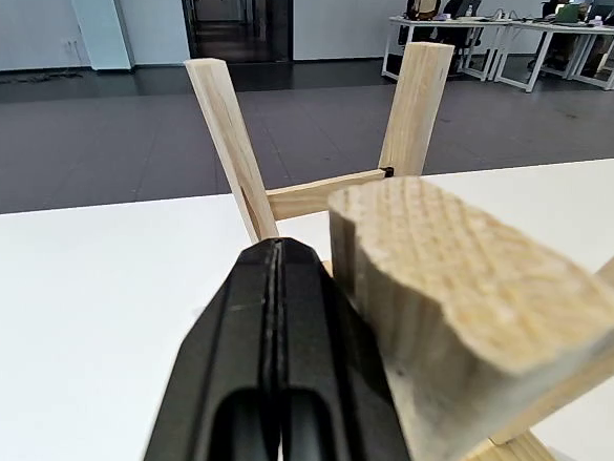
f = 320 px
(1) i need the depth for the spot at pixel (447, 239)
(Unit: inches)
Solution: about 2.6in
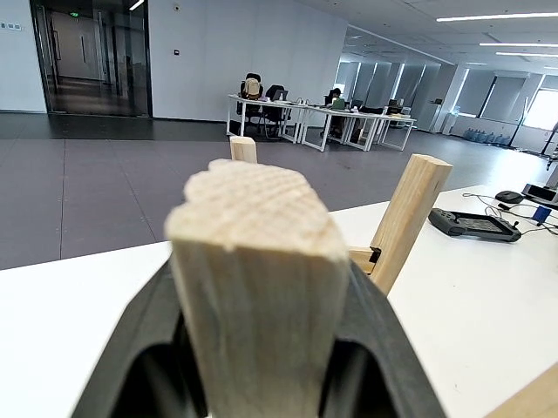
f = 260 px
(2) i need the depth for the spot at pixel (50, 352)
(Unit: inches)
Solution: about 10.6in
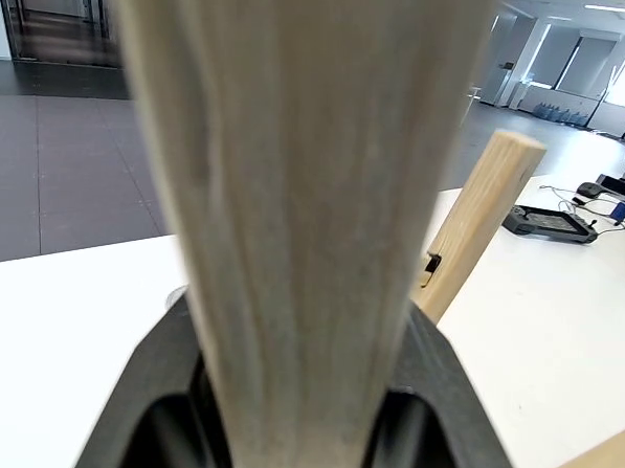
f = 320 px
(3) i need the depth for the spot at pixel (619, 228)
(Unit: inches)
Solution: about 33.4in
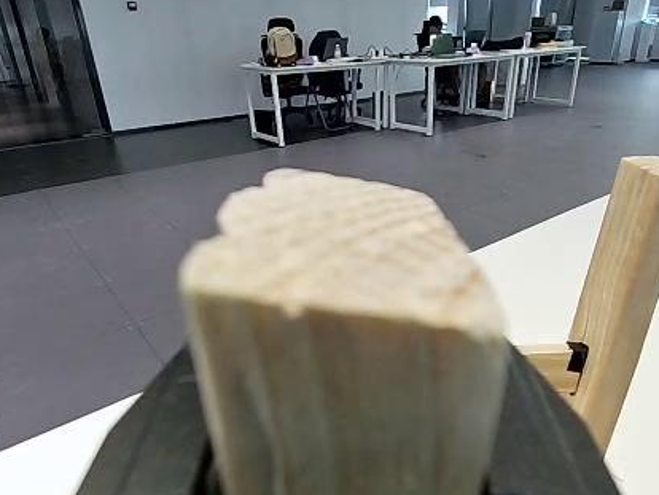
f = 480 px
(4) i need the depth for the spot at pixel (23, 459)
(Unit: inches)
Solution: about 15.7in
